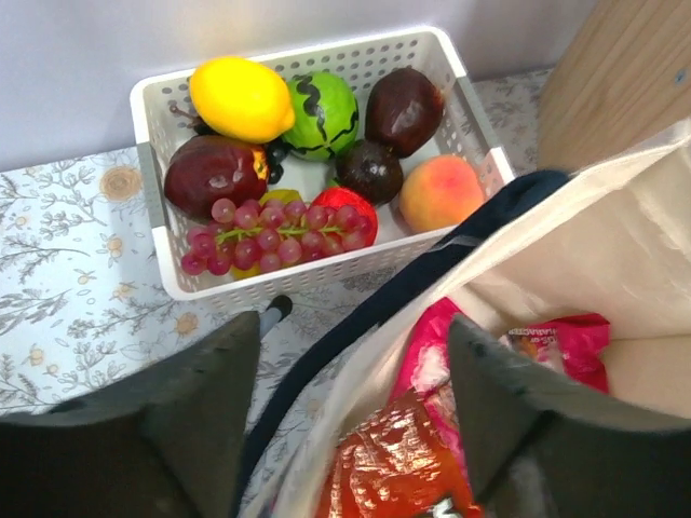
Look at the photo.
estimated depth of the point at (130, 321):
0.42 metres
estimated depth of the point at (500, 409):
0.09 metres
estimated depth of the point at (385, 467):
0.32 metres
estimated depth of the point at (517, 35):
0.48 metres
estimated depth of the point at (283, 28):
0.41 metres
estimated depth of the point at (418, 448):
0.33 metres
